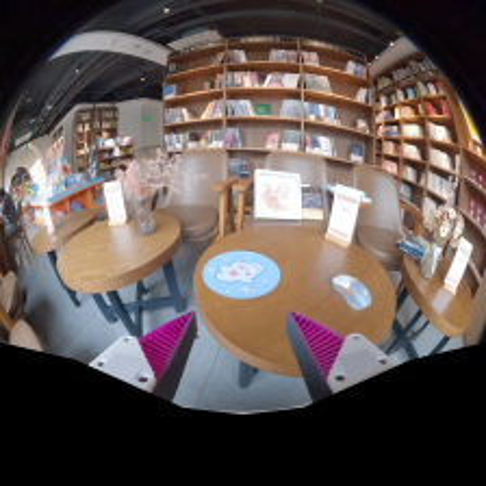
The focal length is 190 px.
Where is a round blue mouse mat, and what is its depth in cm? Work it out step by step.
Position in the image: (241, 272)
Endpoints: (202, 275), (278, 275)
Size in the image = 278 - 202 = 76 px
True size ≈ 20.1 cm
Distance = focal length × true size / size in the image = 190 × 20.1 / 76 = 50.3 cm
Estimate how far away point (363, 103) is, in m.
1.307
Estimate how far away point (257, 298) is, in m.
0.422
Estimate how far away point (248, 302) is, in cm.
40.9
